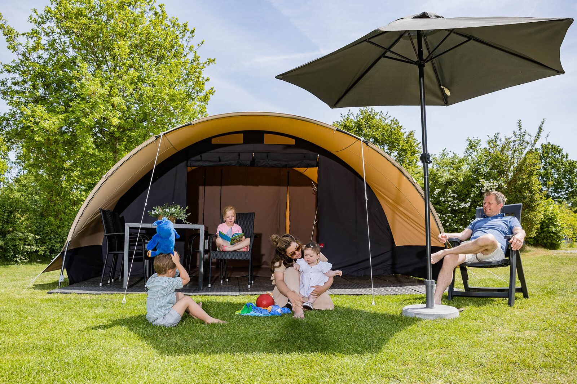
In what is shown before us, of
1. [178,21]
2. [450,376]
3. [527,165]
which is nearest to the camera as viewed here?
[450,376]

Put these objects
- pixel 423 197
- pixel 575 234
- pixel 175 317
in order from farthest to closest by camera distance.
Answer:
pixel 575 234 > pixel 423 197 > pixel 175 317

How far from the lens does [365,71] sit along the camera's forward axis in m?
3.46

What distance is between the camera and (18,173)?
49.9ft

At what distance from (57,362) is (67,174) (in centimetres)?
772

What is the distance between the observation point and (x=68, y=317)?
2.95 metres

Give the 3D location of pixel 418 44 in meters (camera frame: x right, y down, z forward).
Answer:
(0.95, -1.08, 3.02)

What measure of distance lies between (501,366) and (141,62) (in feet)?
32.5

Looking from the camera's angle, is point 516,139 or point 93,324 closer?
point 93,324

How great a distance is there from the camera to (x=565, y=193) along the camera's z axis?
27.9 metres

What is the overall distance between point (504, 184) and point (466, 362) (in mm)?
8080

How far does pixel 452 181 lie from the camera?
9945 millimetres

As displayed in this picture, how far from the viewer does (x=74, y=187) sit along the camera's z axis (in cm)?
914

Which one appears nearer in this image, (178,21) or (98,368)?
(98,368)

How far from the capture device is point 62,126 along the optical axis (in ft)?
27.4

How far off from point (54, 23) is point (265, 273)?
783cm

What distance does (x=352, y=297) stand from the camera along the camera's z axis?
3959mm

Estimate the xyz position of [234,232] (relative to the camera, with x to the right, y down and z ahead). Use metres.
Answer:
(-0.66, 0.50, 5.05)

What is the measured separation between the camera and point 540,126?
955 cm

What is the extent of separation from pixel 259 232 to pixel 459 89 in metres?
4.24

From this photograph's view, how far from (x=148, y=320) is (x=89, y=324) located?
38cm

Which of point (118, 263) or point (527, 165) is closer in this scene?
point (118, 263)

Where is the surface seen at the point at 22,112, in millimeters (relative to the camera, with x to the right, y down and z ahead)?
(-5491, -1642, 8562)
